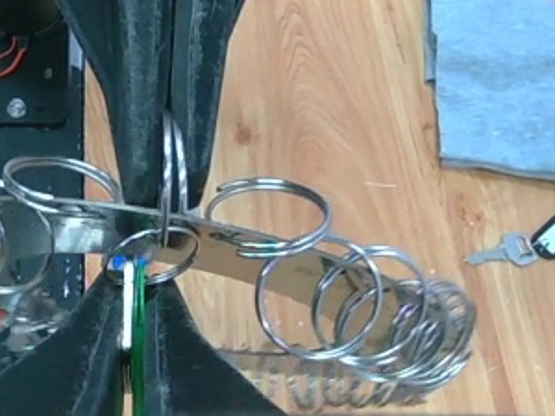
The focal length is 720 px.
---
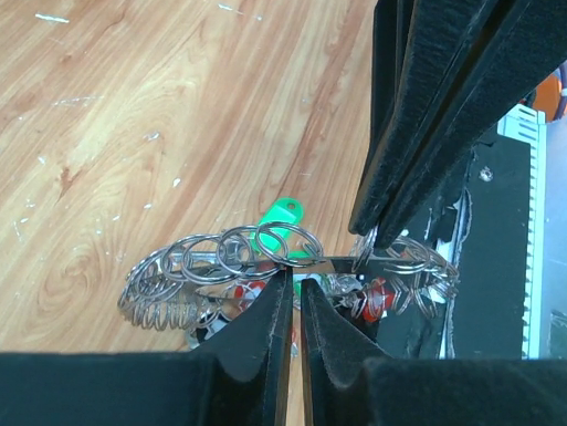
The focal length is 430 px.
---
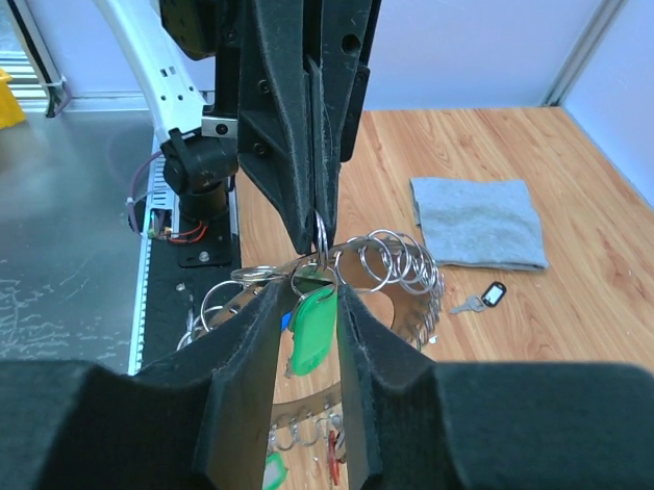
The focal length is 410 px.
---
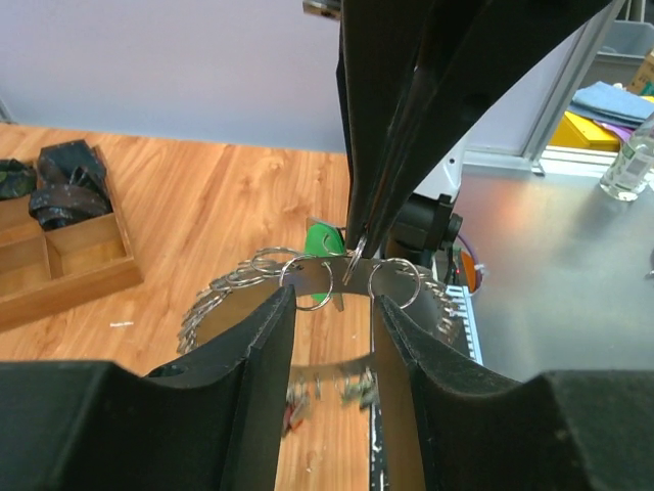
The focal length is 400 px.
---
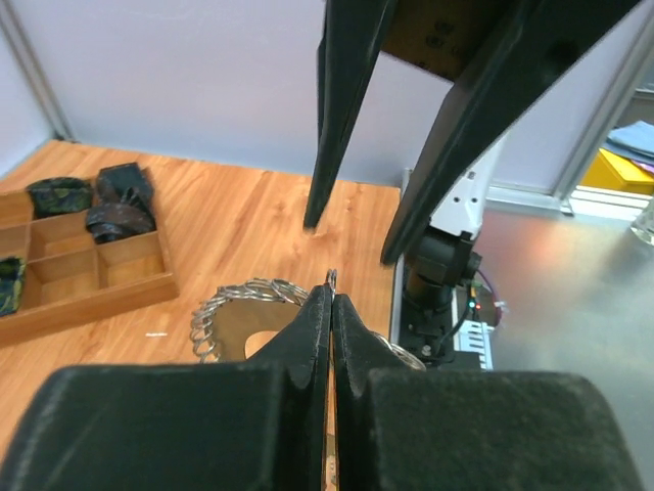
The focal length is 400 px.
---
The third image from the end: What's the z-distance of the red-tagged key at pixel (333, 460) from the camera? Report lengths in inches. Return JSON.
{"result_in": 16.2}
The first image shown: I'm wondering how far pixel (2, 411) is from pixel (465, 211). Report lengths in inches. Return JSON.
{"result_in": 19.4}
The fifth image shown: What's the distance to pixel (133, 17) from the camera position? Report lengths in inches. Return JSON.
{"result_in": 25.8}
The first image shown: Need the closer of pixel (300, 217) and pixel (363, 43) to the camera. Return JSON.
{"result": "pixel (300, 217)"}
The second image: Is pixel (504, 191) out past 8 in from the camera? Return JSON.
{"result": true}
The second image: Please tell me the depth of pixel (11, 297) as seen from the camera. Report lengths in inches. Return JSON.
{"result_in": 9.8}
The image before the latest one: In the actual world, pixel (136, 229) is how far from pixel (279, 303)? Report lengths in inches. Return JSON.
{"result_in": 20.3}
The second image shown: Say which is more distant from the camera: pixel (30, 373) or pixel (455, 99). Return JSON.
{"result": "pixel (455, 99)"}
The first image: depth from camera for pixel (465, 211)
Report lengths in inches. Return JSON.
{"result_in": 21.3}
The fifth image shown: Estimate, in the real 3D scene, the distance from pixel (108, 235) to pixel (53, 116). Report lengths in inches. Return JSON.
{"result_in": 17.8}
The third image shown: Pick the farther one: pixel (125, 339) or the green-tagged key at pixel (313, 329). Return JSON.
{"result": "pixel (125, 339)"}
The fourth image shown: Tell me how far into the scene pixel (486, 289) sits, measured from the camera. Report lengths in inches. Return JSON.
{"result_in": 21.1}
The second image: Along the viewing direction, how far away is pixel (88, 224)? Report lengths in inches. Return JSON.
{"result_in": 10.9}
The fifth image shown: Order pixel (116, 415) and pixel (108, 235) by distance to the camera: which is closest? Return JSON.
{"result": "pixel (116, 415)"}
